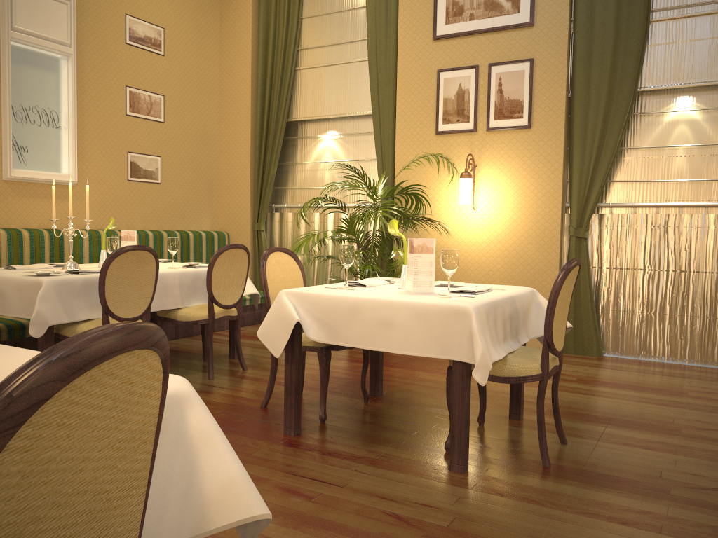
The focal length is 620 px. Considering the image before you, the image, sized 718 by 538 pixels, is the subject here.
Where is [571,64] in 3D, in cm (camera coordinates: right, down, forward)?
(188, -182, 551)

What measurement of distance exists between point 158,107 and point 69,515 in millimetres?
6463

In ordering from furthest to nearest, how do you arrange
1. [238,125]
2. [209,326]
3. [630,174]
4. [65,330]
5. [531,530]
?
1. [238,125]
2. [630,174]
3. [209,326]
4. [65,330]
5. [531,530]

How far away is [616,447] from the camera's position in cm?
312

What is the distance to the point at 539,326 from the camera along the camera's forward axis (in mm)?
3436

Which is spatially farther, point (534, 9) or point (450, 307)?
point (534, 9)

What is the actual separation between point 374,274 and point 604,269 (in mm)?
2041

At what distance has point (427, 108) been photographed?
6.08 m

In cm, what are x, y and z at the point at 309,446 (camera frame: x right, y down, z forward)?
(-24, 87, 305)

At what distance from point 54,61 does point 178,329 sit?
105 inches

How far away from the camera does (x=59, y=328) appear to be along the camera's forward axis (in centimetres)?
370

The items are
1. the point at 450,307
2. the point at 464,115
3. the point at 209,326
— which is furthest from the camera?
the point at 464,115

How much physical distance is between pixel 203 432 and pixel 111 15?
19.7 ft

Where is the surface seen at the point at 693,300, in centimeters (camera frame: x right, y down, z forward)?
(278, 26, 517)

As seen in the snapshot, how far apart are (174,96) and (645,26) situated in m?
4.67

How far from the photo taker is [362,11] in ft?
21.5

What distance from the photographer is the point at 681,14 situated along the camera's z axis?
506 cm

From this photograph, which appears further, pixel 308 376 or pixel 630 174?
pixel 630 174

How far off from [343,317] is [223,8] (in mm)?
5667

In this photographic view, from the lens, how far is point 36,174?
538 cm

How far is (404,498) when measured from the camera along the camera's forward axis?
8.13 feet

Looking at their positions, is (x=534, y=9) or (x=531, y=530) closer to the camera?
(x=531, y=530)

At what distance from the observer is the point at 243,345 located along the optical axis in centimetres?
563
